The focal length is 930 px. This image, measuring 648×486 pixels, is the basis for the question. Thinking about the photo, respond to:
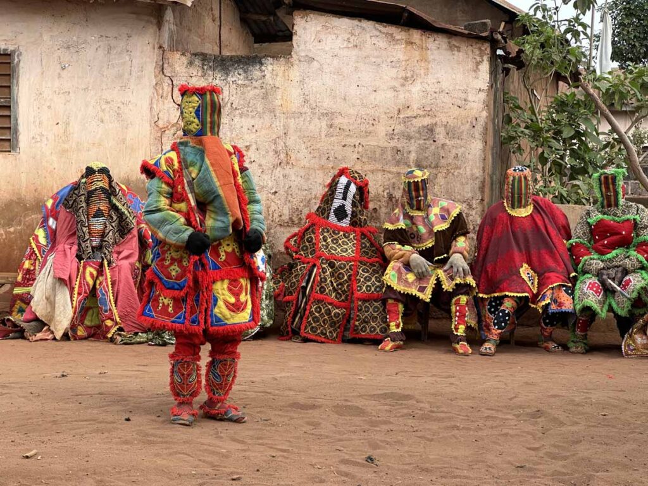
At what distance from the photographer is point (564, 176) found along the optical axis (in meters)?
12.0

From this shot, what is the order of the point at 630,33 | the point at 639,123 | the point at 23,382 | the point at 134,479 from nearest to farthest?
the point at 134,479 < the point at 23,382 < the point at 639,123 < the point at 630,33

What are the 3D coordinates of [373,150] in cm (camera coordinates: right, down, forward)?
(53, -100, 1011)

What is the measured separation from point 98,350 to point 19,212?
242 centimetres

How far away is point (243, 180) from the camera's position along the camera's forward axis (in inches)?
223

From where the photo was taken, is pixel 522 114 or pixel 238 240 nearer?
pixel 238 240

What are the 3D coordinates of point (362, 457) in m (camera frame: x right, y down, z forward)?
(0.20, 1.12, 4.86)

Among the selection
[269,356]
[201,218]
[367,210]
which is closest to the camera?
[201,218]

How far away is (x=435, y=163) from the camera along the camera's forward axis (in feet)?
32.9

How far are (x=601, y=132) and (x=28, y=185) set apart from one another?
23.6 ft

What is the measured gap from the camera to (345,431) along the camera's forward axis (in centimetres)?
538

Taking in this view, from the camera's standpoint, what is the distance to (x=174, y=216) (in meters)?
5.33

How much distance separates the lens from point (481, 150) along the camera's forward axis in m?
10.0

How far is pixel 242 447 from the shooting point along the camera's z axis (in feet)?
16.3

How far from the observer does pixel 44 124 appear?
10.2 meters

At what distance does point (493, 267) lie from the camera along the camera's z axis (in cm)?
897

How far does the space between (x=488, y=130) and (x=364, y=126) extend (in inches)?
53.1

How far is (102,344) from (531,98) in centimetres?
640

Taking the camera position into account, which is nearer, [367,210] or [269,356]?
[269,356]

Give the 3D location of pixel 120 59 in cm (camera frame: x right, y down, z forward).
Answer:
(-223, -201, 1021)

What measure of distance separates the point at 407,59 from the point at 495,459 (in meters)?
6.05

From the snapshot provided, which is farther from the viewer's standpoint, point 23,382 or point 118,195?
point 118,195

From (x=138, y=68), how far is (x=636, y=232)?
5.50 m
